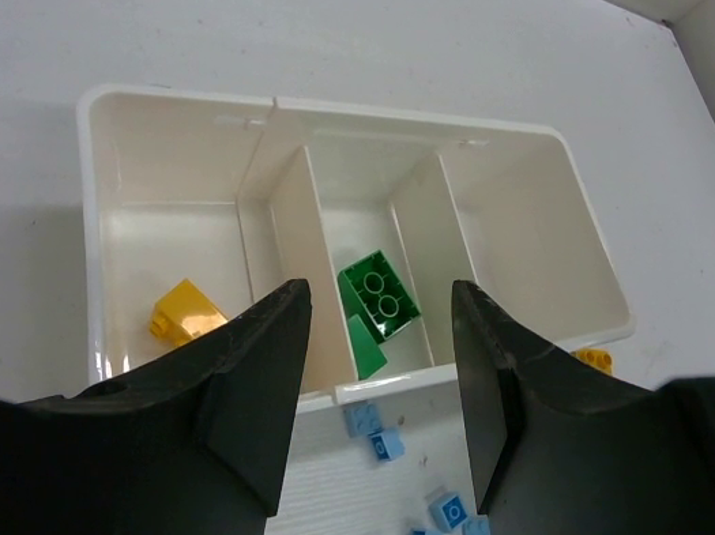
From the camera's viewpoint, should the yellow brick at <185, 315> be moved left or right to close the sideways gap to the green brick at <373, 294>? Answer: right
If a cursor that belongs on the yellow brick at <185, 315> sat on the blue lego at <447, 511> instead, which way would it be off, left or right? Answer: right
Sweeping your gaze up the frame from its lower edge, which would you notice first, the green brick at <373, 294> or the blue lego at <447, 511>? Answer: the blue lego
